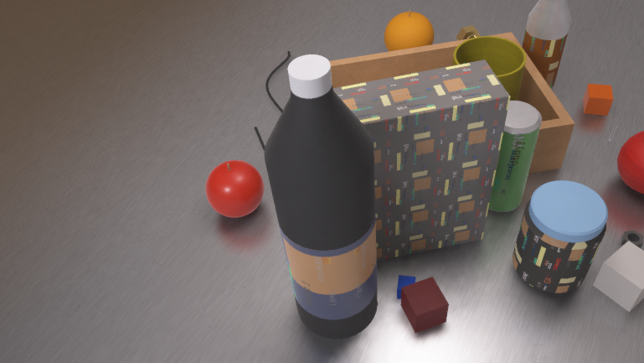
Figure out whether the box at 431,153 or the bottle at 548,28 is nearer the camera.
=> The box
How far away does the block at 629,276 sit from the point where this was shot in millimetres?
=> 574 mm
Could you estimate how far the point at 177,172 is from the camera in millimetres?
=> 787 mm
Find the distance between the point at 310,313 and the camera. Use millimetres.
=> 575 mm
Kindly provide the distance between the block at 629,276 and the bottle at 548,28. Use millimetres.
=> 336 mm
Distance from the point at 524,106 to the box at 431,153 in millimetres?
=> 142 mm
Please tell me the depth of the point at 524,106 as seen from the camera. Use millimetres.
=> 619 mm
